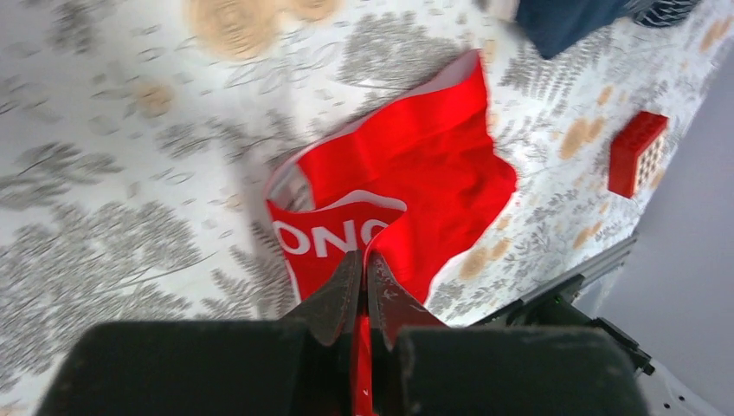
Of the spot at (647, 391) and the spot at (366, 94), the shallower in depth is the spot at (366, 94).
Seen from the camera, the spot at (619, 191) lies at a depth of 510 mm.
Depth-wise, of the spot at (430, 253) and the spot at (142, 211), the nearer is the spot at (142, 211).
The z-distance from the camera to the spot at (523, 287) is 515 mm.
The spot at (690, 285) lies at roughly 686 mm from the camera.
